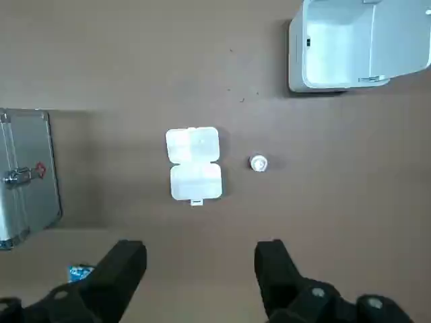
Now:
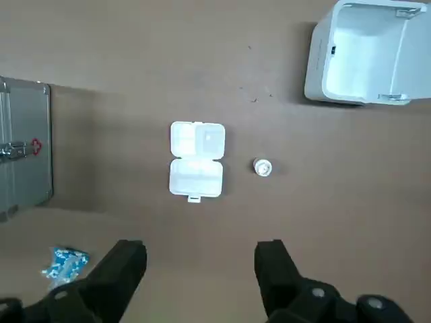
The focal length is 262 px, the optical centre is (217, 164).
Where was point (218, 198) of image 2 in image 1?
[220, 199]
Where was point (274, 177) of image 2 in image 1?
[271, 172]
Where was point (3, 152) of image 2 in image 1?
[10, 178]
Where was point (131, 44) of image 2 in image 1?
[119, 63]
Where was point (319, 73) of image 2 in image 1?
[298, 66]
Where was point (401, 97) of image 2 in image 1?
[380, 78]
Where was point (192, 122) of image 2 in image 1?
[186, 128]
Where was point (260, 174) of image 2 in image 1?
[257, 170]
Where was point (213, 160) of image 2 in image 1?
[210, 162]
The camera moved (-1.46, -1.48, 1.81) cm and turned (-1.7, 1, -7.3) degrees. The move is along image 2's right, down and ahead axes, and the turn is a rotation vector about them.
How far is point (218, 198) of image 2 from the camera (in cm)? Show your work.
Same point in image 1: (220, 199)
Lens distortion: small
Corrected for the turn = (220, 199) rotated by (1.7, -1, 7.3) degrees = (211, 191)
Disparity in x = 211 - 218 = -7 px, too small to triangulate
Estimated depth ≈ 57.6 cm
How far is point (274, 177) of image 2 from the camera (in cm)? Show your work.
Same point in image 1: (271, 172)
Lens distortion: small
Corrected for the turn = (271, 172) rotated by (1.7, -1, 7.3) degrees = (265, 171)
Disparity in x = 265 - 274 = -9 px, too small to triangulate
Estimated depth ≈ 56.3 cm
